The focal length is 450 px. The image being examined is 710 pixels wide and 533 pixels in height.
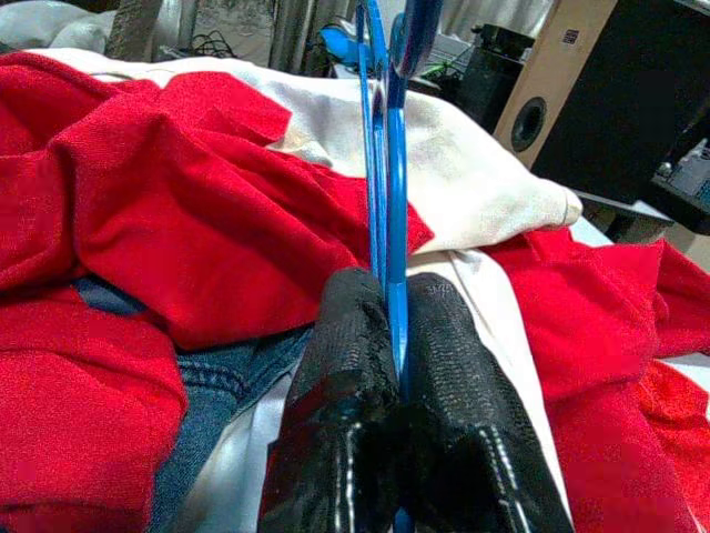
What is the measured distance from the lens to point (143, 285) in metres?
0.148

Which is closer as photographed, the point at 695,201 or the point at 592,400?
the point at 592,400

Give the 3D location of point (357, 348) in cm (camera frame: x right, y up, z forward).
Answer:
(0.1, -1.3, 6.5)

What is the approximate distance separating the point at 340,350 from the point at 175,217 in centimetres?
10.9

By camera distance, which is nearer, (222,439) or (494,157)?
(222,439)

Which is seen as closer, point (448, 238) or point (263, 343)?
point (263, 343)

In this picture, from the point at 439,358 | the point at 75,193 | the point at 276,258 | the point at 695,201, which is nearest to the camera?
the point at 439,358

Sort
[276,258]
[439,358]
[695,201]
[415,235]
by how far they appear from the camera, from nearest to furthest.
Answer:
[439,358]
[276,258]
[415,235]
[695,201]

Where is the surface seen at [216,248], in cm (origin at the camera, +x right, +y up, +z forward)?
(-4.8, 0.4, 16.0)

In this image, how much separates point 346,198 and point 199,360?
0.291 feet

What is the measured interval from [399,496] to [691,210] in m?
1.132

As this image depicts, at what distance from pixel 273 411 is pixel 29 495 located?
0.078 metres

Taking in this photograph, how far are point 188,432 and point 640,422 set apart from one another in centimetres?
22.1

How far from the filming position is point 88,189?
13.6cm

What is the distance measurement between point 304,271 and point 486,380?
12.0 cm

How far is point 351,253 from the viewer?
0.596 feet

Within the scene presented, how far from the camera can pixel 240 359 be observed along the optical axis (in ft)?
0.588

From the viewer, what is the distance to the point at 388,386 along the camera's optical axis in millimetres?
62

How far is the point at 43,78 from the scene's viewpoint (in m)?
0.171

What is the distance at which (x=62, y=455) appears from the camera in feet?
0.370

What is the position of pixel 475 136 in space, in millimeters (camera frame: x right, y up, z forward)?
(77, 77, 279)

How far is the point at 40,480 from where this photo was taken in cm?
10.7

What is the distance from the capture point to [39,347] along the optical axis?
0.438ft
